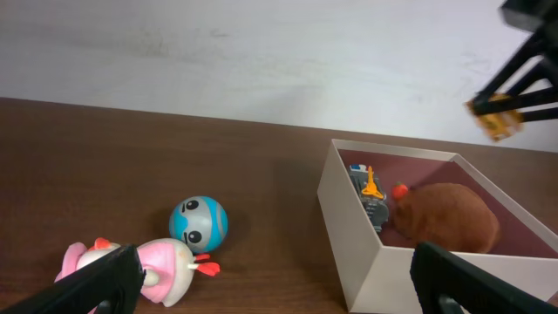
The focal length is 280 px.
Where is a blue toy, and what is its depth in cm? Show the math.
Location: (198, 223)
Edges: (177, 206), (223, 239)
Apparent size = √((223 - 177)² + (239 - 206)²) = 57 px
Actual size ≈ 5.6 cm
Distance = focal length × actual size / apparent size = 280 × 5.6 / 57 = 27.5 cm
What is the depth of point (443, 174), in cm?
40.4
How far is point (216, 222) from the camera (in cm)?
27.9
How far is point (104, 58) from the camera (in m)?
0.532
